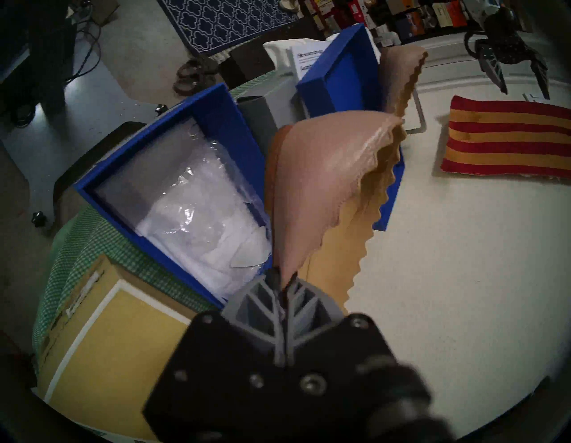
please estimate depth for the spot at 289,257

The spot at 289,257 appears at a camera distance of 0.105 metres.

I want to know how far the spot at 447,330 is from the camera.

The spot at 447,330 sits 0.277 metres from the camera.

So how far is the spot at 125,335 from the spot at 176,263?

The estimated distance from the spot at 176,263 to the spot at 125,335 is 0.136 metres.

From where this photo was taken, how far away is the spot at 172,20?

The spot at 172,20 has a depth from the camera of 0.962 metres.

How much distance lies between the spot at 411,309 and the spot at 289,257, point to point?

The distance separating the spot at 411,309 and the spot at 289,257 is roughly 0.332 metres.

in the picture how much farther away the spot at 411,309 is than the spot at 125,335

The depth of the spot at 411,309 exceeds that of the spot at 125,335 by 0.180 metres.

